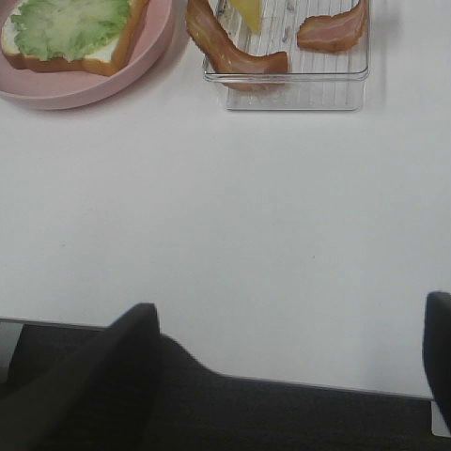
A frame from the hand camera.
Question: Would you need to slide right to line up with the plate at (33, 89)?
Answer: No

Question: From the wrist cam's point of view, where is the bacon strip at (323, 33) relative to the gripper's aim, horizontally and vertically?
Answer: Right by 4.2 centimeters, then up by 6.8 centimeters

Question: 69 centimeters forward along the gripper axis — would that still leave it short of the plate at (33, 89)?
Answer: No

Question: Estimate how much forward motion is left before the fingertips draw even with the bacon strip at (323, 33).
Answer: 35.1 centimeters

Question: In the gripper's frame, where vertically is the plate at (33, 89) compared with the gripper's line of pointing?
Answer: Up by 1.8 centimeters

